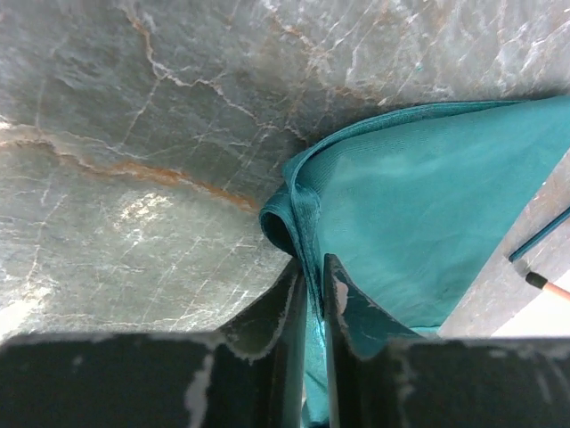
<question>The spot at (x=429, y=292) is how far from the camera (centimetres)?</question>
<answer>Around 28.6 cm.</answer>
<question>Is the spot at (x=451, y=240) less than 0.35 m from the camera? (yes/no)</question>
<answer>Yes</answer>
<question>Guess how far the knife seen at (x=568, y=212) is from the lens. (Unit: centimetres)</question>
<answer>Around 40.5 cm.</answer>
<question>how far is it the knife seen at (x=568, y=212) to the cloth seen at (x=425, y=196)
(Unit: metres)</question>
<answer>About 0.319 m apart.</answer>
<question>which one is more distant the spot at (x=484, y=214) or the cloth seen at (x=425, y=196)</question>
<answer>I'd go with the spot at (x=484, y=214).</answer>
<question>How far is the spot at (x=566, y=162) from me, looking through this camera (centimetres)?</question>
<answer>That's 30.2 cm.</answer>
